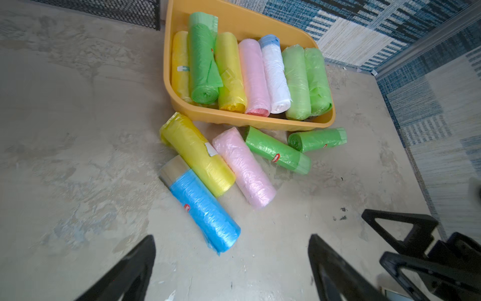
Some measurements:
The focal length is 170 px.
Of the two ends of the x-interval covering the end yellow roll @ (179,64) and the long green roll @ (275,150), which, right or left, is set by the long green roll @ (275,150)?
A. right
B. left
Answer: A
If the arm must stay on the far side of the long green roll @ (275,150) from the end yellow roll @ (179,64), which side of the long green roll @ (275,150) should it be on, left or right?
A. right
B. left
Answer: A
